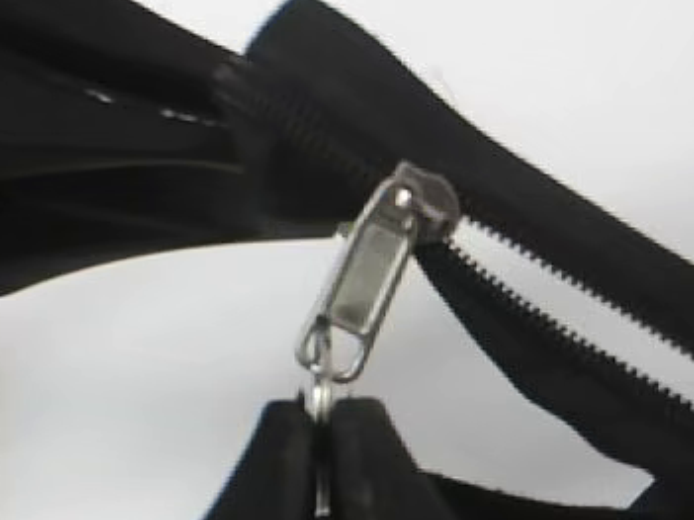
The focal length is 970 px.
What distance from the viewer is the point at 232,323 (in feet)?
1.323

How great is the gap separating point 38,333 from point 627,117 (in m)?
0.274

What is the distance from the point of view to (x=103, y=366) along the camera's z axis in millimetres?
419

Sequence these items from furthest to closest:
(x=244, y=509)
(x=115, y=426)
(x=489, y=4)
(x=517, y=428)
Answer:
(x=489, y=4)
(x=115, y=426)
(x=517, y=428)
(x=244, y=509)

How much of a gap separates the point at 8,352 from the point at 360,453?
380mm

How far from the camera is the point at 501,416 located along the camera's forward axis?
0.331m

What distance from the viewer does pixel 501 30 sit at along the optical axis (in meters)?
0.435

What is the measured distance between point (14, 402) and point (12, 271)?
0.282 m

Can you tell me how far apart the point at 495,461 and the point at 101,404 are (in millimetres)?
175

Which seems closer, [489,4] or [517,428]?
[517,428]

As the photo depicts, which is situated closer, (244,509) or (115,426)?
(244,509)

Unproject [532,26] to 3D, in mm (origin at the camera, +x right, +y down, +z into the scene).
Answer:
(81, -102, 428)

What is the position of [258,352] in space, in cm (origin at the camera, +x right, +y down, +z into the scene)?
(-3.6, 3.8, 39.0)

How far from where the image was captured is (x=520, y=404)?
0.330 metres

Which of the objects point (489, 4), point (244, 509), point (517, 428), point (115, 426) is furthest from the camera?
point (489, 4)

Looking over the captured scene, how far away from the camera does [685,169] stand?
1.173 feet

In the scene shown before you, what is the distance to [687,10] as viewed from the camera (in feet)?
1.308

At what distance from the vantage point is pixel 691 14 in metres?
0.396

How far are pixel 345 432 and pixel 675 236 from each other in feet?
0.870

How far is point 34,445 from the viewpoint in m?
0.412

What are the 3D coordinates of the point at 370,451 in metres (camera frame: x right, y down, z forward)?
(0.003, 0.020, 0.102)

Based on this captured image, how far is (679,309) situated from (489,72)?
0.309m
